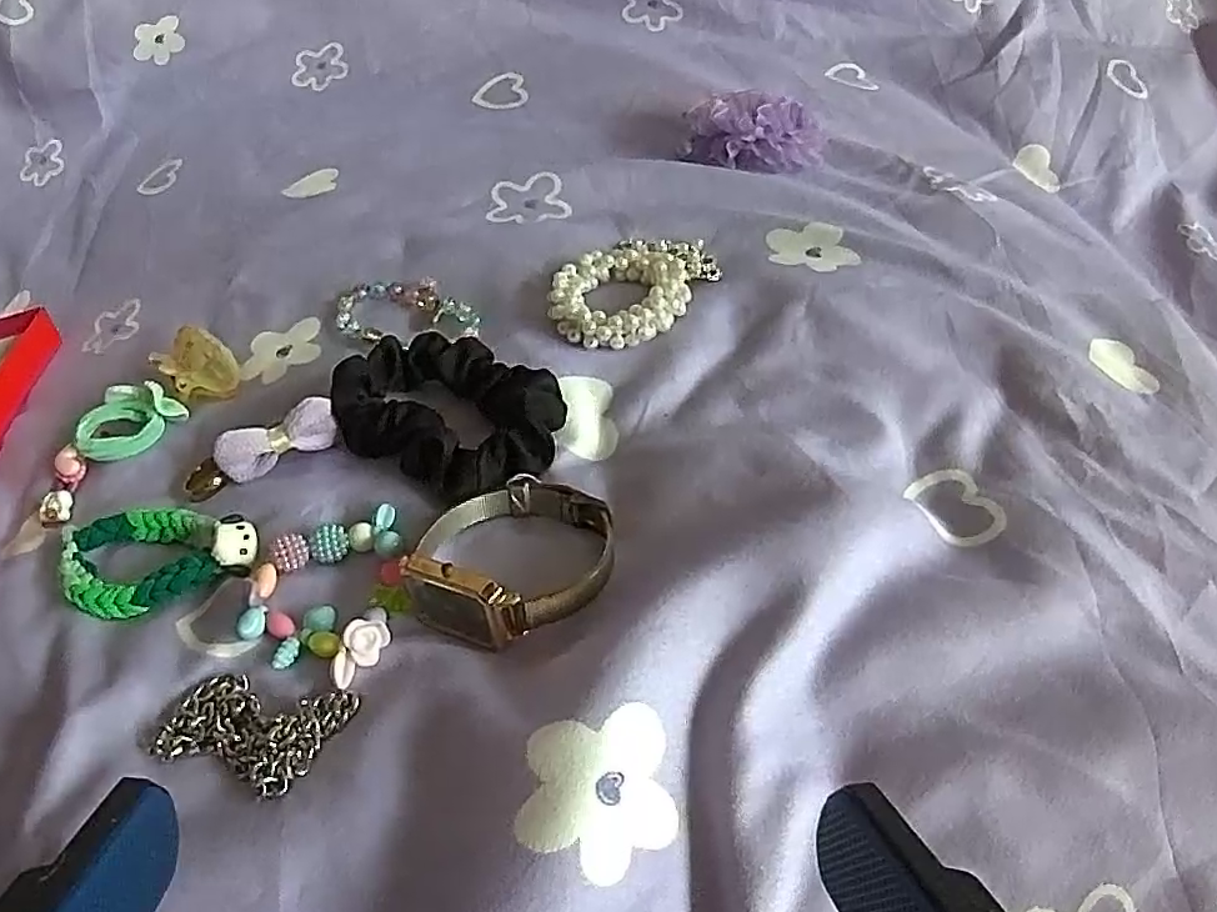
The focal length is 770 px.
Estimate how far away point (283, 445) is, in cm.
27.0
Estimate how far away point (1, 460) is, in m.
0.346
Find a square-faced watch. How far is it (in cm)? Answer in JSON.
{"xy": [467, 605], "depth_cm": 21.0}
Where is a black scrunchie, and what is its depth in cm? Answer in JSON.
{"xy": [516, 396], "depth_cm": 25.6}
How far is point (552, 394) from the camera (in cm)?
25.9
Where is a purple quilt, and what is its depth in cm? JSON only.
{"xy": [1037, 492], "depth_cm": 20.8}
